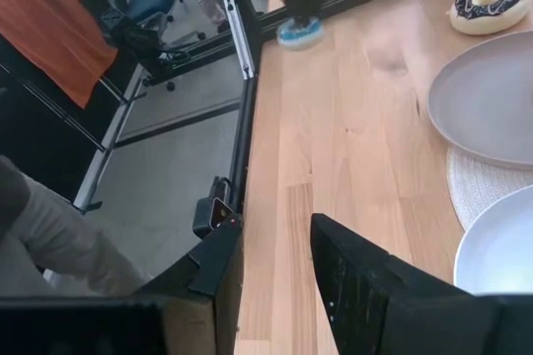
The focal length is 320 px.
In photo terms, if a rope tied to the white plate at (x=511, y=256) is pulled leftwards, does the white plate at (x=511, y=256) move away from the centre or toward the centre?
Answer:
Toward the centre.
If a hook dragged the grey plate at (x=492, y=117) horizontally until it lined up with the picture's centre, would it move left or right?
Answer:
Left.
